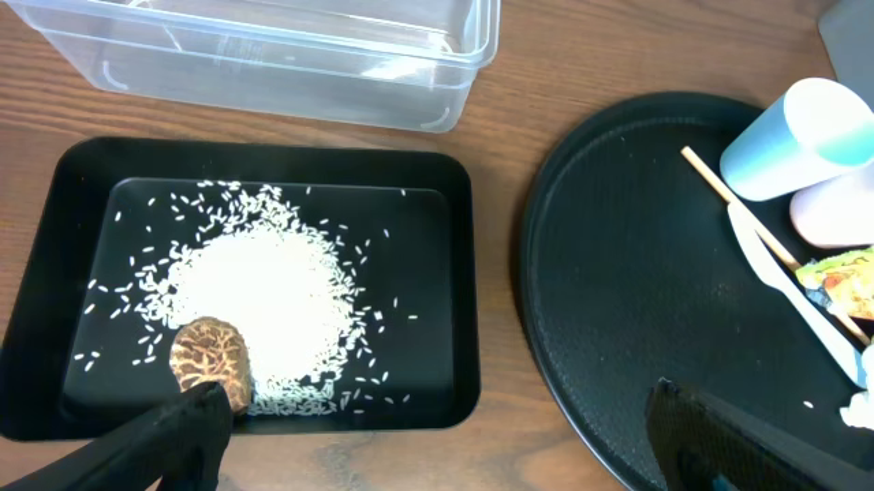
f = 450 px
If the light-blue cup seen at (790, 152) were knocked straight sideways toward the farther of the photo's left and right edges, which edge would it head for, left or right?
Answer: left
Which way should the shallow black tray seen at (647, 304) slide to get farther from the centre of the photo, left or right?
Answer: right
